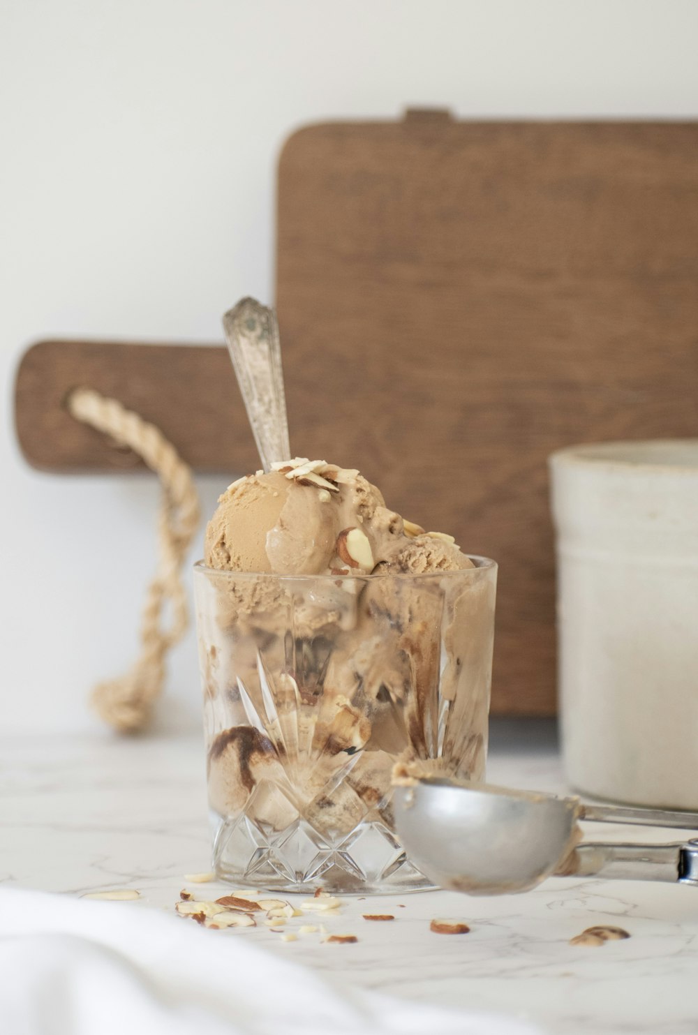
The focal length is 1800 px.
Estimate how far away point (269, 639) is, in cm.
45.4
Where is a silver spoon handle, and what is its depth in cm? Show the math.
Position in the image: (260, 375)
Opposite edges: (243, 298), (276, 460)
Size in the image = √((276 - 243)² + (460 - 298)²) = 165 px
Physical size ≈ 4.6 cm
Distance from the camera = focal length × physical size / size in the image = 1800 × 4.6 / 165 = 50.2 cm
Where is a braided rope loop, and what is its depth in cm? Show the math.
Position in the image: (173, 550)
Opposite edges: (136, 413), (145, 724)
Size in the image = √((145 - 136)² + (724 - 413)²) = 311 px
Physical size ≈ 10.7 cm
Distance from the camera = focal length × physical size / size in the image = 1800 × 10.7 / 311 = 61.9 cm
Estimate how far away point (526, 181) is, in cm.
61.3
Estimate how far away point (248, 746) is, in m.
0.46
